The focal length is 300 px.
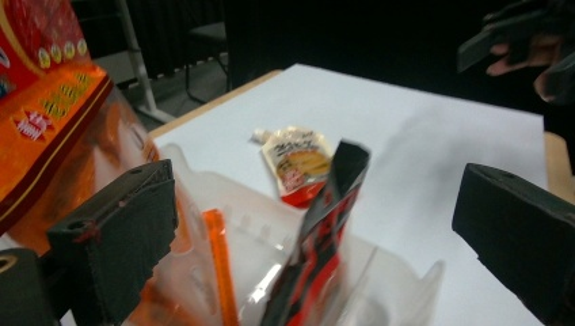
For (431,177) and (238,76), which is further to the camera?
(238,76)

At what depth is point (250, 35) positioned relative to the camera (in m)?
1.50

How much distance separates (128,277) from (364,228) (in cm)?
27.1

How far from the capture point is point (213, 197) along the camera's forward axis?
1.008 feet

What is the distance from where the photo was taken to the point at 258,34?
1508 mm

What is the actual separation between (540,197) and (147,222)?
9.8 cm

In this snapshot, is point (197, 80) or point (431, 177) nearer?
point (431, 177)

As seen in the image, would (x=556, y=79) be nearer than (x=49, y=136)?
No

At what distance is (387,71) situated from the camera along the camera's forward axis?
1.20 metres

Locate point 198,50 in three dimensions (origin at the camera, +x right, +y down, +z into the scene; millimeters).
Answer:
(-768, -970, 2533)

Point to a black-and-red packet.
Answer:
(326, 238)

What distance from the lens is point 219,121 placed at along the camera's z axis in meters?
0.49

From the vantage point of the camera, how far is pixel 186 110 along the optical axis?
189.6cm

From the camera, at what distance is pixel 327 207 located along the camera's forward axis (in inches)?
5.38

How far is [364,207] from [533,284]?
0.27m

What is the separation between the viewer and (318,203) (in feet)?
0.45

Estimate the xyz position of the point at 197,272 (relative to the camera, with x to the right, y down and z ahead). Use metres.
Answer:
(-0.065, 0.078, 0.212)

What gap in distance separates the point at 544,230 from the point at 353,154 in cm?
8.9
